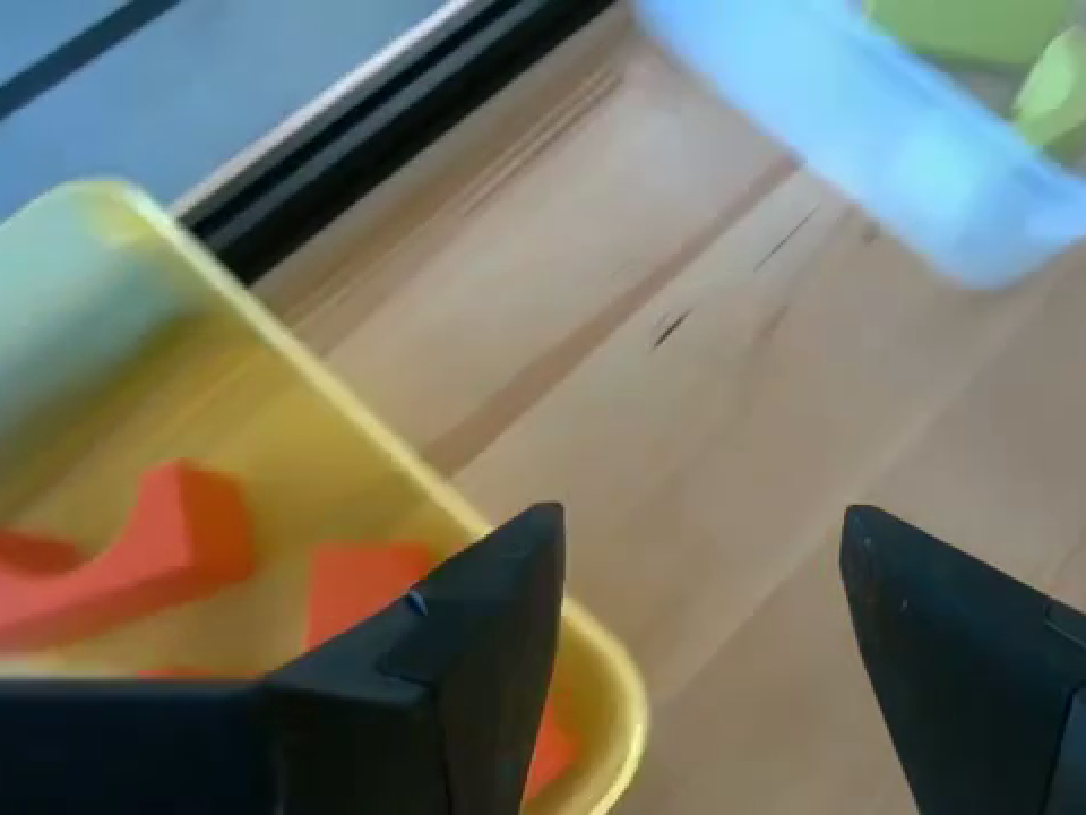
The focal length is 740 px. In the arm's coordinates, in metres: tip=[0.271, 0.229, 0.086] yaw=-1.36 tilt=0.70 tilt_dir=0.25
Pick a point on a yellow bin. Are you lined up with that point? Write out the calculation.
Yellow bin: at (170, 408)
Where the gripper would land if lowered vertically: (699, 607)
Error right in the image ~ -0.160 m
Error up in the image ~ 0.059 m
Image right, in the arm's axes = (cos(yaw), sin(yaw)) = (cos(-1.36), sin(-1.36)) = (0.209, -0.978)
Image up, in the arm's axes = (-sin(yaw), cos(yaw)) = (0.978, 0.209)
Move = error right * image right + error up * image up = -0.160 * (0.209, -0.978) + 0.059 * (0.978, 0.209) = (0.024, 0.169) m
New position = tip + move = (0.271, 0.229) + (0.024, 0.169) = (0.295, 0.398) m
Distance to move = sqrt(0.024**2 + 0.169**2) = 0.171 m
Lined up (within 0.02 m)? 0.171 >= 0.02, so no
